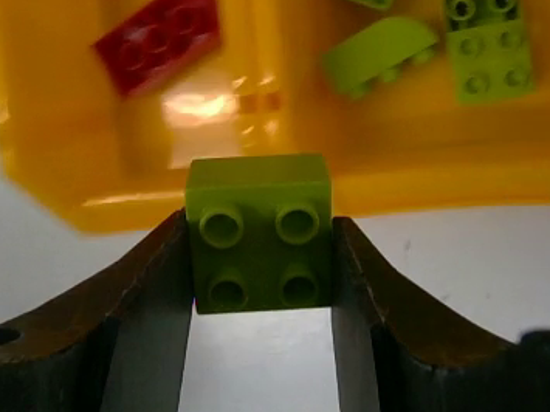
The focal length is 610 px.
width of the lime green brick at pixel (257, 209) in scene ... 3 centimetres.
